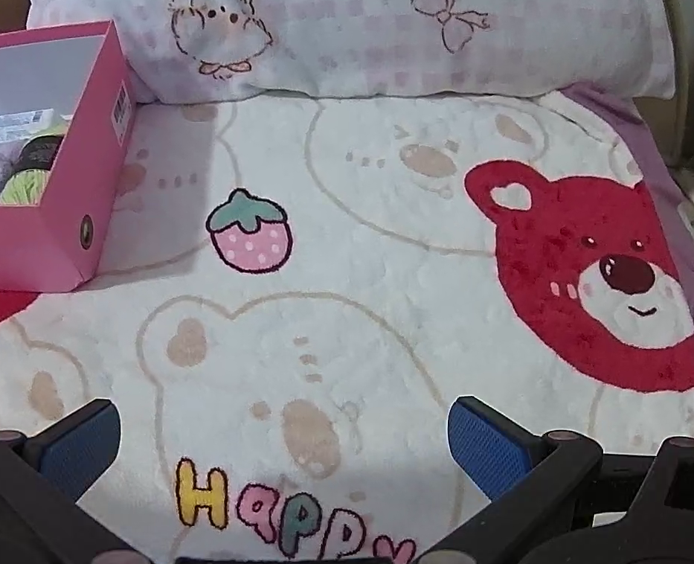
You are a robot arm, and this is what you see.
[request] Camera-to-point (x=430, y=252) range? Give it in inches. Answer in a sentence.
[reply] I'd say 16.3 in.
[request] Camera-to-point (x=109, y=161) range? Give it in inches. Answer in a sentence.
[reply] I'd say 16.3 in.
[request] Camera-to-point (x=521, y=548) range? Give it in inches. Answer in a sentence.
[reply] I'd say 2.5 in.
[request] Camera-to-point (x=448, y=491) range? Give it in inches. Answer in a sentence.
[reply] I'd say 12.4 in.
[request] Camera-to-point (x=424, y=91) range? Give it in inches. Answer in a sentence.
[reply] I'd say 19.6 in.
[request] Camera-to-point (x=16, y=524) range? Give it in inches. Answer in a sentence.
[reply] I'd say 2.4 in.
[request] What distance separates point (x=448, y=511) from the camera? Give it in inches. Tell me briefly.
[reply] Estimated at 12.1 in.
[request] Between point (x=448, y=491) and point (x=521, y=548), what's the distance? Give it in inches. Tell me briefly.
[reply] Somewhere around 10.6 in.
